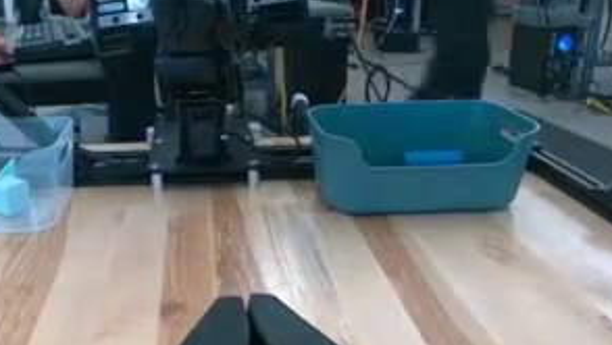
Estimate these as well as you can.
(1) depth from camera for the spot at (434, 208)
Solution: 66.1 centimetres
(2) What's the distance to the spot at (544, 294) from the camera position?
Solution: 51.1 centimetres
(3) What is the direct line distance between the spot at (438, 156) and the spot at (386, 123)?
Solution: 6.6 centimetres
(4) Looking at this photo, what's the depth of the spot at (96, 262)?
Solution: 54.0 centimetres
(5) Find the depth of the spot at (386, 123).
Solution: 77.3 centimetres
